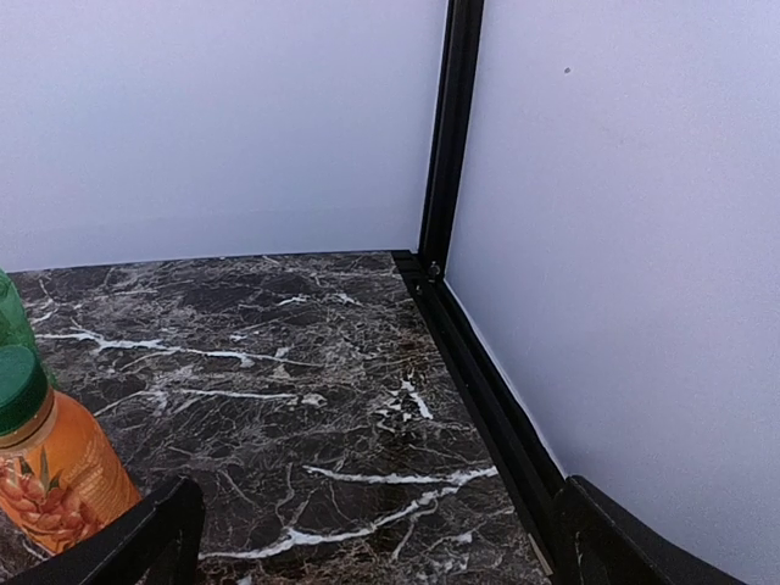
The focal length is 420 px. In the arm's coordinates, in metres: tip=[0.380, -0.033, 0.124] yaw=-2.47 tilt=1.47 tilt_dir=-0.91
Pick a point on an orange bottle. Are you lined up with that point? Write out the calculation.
Orange bottle: pixel (66, 486)
Where the gripper would land, going straight down: below the image
Gap right in the image ≈ -0.121 m
Gap up in the image ≈ 0.010 m
Image right, in the arm's axes = (cos(yaw), sin(yaw)) = (cos(-2.47), sin(-2.47)) = (-0.783, -0.622)
Image up, in the arm's axes = (-sin(yaw), cos(yaw)) = (0.622, -0.783)
Move = gap right * image right + gap up * image up = -0.121 * (-0.783, -0.622) + 0.010 * (0.622, -0.783) = (0.101, 0.067) m
Goal = tip + move = (0.380, -0.033) + (0.101, 0.067) = (0.481, 0.034) m
Length of the move = sqrt(0.101^2 + 0.067^2) = 0.121 m
Lined up (within 0.02 m)? 0.121 >= 0.02, so no
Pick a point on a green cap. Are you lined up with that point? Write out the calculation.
Green cap: pixel (22, 378)
Where the gripper would land, going straight down: below the image
Gap right in the image ≈ -0.131 m
Gap up in the image ≈ 0.026 m
Image right, in the arm's axes = (cos(yaw), sin(yaw)) = (cos(-2.47), sin(-2.47)) = (-0.783, -0.622)
Image up, in the arm's axes = (-sin(yaw), cos(yaw)) = (0.622, -0.783)
Move = gap right * image right + gap up * image up = -0.131 * (-0.783, -0.622) + 0.026 * (0.622, -0.783) = (0.119, 0.061) m
Goal = tip + move = (0.380, -0.033) + (0.119, 0.061) = (0.499, 0.028) m
Length of the move = sqrt(0.119^2 + 0.061^2) = 0.134 m
Lined up (within 0.02 m)? 0.134 >= 0.02, so no
